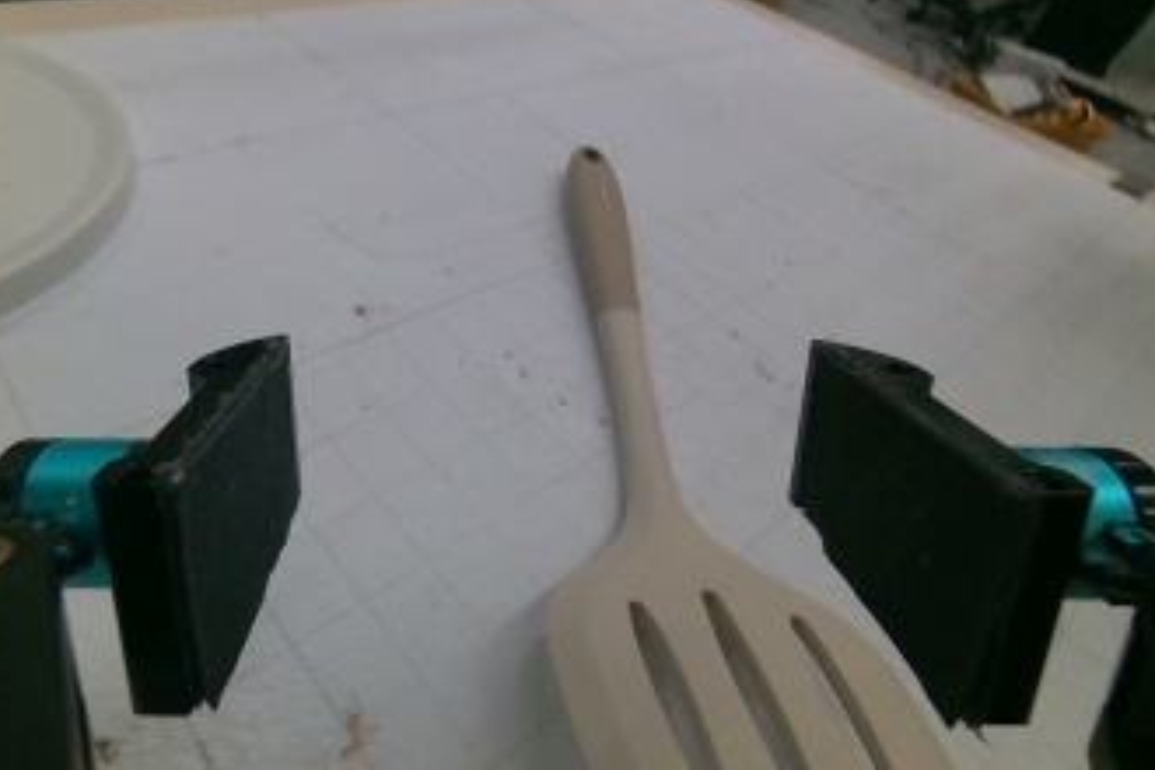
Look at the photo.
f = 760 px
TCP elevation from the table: 9 cm.
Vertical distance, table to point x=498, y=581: 0 cm.
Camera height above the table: 17 cm.
